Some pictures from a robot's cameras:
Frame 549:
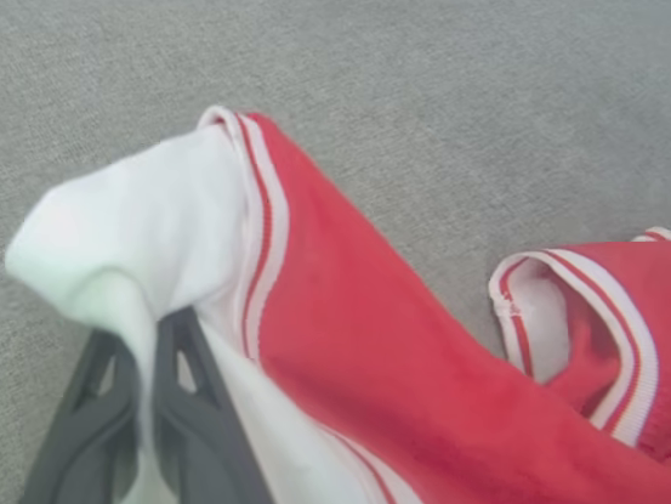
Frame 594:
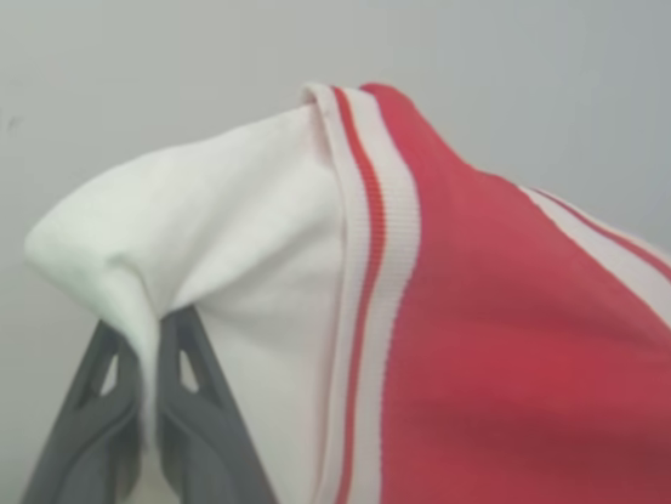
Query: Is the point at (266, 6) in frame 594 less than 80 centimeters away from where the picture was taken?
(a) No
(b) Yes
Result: b
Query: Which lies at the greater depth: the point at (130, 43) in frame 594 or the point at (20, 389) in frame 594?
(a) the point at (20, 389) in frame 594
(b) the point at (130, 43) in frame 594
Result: a
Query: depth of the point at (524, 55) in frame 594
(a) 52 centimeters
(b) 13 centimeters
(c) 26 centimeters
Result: a
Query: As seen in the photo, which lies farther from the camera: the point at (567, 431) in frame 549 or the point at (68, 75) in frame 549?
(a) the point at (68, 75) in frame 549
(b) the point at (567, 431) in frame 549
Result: a
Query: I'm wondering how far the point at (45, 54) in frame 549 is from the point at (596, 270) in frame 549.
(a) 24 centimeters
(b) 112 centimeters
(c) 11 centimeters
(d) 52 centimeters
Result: a
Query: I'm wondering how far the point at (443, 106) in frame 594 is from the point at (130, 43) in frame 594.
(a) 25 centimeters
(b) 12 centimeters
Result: a
